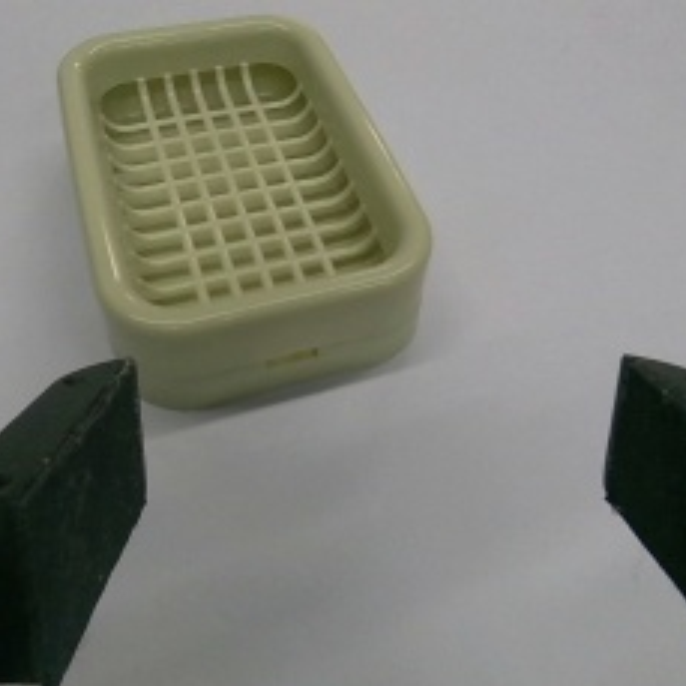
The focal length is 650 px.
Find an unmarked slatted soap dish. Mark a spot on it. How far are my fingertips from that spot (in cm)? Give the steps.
Where the fingertips would meet: pixel (364, 403), depth ≈ 11.4 cm
Unmarked slatted soap dish: pixel (238, 205), depth ≈ 18.8 cm
Forward = object depth - fingertip depth = 18.8 - 11.4 = 7.4 cm
Right of the fingertips ≈ -3.0 cm
Down from the fingertips ≈ -5.2 cm
Straight-line distance = √(forward² + right² + down²) = √(7.4² + (-3.0)² + (-5.2)²) = 9.5 cm
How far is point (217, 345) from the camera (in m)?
0.153
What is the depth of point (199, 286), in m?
0.172
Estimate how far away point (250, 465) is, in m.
0.162
